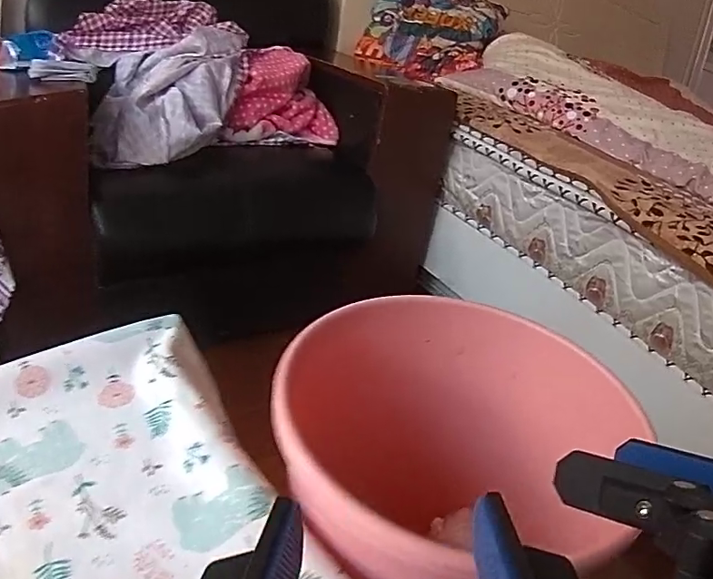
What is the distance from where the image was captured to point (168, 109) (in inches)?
37.12

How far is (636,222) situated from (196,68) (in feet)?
2.784

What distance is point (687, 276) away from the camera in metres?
0.774

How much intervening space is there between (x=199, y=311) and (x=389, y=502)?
2.276 ft

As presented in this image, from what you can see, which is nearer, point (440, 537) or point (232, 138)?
point (440, 537)

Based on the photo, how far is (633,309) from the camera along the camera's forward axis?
0.871 meters

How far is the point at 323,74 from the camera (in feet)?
3.977

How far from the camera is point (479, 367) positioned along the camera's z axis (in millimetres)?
404

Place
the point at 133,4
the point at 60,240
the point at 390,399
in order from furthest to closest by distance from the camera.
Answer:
the point at 133,4
the point at 60,240
the point at 390,399

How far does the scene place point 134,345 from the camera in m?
0.341

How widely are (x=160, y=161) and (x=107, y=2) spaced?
52.7 centimetres

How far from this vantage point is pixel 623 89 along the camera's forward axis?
127.3 cm

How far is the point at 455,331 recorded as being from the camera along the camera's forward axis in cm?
39.9

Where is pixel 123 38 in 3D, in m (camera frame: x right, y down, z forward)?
(-0.531, -0.589, 1.114)

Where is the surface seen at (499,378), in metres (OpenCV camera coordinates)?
(0.106, 0.065, 0.402)

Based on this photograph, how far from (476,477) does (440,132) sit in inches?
34.27

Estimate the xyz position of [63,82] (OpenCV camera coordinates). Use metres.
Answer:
(-0.486, -0.360, 0.796)

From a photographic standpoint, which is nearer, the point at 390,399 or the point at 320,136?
the point at 390,399

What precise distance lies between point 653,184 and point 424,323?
807 mm

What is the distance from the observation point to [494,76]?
133.7 centimetres

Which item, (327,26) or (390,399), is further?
(327,26)

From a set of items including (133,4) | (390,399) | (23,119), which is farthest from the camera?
(133,4)

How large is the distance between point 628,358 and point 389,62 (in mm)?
1027
